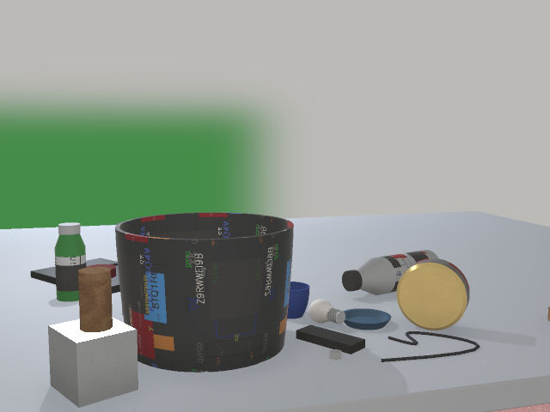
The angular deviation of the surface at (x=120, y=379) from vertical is 0°.
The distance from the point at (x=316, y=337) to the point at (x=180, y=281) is 7 in.
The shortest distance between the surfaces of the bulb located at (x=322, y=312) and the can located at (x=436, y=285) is 3 in.
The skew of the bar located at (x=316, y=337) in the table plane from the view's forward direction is 49°.
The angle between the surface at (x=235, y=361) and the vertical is 6°.
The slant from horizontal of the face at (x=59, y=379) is 90°.
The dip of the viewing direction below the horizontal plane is 7°.
